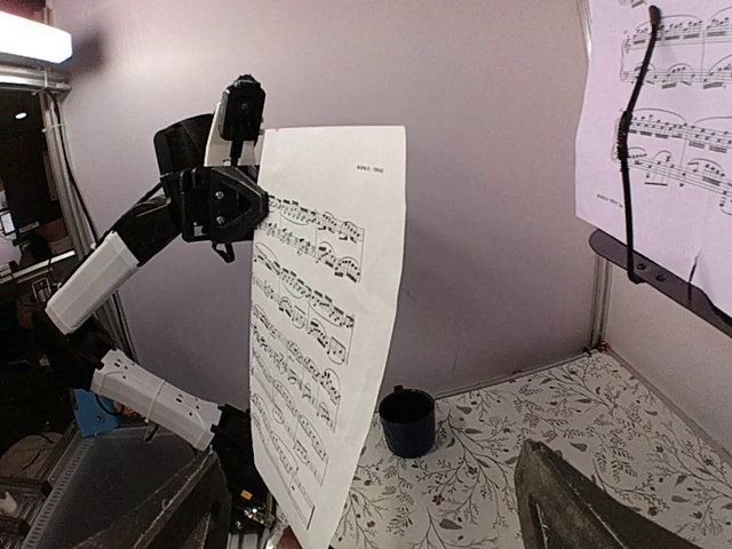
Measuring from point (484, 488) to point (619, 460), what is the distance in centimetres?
22.6

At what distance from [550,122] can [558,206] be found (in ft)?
0.545

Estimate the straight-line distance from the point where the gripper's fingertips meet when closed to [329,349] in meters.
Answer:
0.121

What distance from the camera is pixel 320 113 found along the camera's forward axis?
602 millimetres

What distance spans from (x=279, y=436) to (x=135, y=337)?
58.5 cm

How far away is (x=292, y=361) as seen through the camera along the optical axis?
0.248m

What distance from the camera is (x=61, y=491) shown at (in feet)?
1.743

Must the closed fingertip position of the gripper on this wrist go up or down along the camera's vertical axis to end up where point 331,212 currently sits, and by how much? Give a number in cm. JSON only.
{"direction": "up", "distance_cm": 8.4}

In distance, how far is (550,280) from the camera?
2.490ft

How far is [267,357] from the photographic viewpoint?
0.945 ft

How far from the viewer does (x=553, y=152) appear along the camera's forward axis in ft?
2.187

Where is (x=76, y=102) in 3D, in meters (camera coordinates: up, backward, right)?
(0.311, -0.527, -0.533)

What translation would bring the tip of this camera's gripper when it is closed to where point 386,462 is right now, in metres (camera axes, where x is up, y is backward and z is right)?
(-0.261, -0.499, 0.028)

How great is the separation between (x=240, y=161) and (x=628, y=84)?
31.2 centimetres

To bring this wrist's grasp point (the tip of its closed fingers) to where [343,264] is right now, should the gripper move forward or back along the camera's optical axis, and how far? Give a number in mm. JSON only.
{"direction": "forward", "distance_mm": 104}

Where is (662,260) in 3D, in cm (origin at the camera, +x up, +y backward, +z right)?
(0.6, -14.0, 13.2)

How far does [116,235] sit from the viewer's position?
15.01 inches

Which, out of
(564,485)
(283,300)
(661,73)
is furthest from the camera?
(283,300)

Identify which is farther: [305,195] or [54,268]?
[54,268]

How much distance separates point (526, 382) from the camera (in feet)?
2.346

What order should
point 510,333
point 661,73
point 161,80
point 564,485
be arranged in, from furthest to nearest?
point 510,333, point 161,80, point 661,73, point 564,485

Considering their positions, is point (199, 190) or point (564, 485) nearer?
point (564, 485)

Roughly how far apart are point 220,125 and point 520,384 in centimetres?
68.9

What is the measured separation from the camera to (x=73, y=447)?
25.89 inches

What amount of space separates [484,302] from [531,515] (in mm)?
699

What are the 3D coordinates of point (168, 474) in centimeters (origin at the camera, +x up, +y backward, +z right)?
(-37.6, -59.5, -37.2)

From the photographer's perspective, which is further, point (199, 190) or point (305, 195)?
point (199, 190)
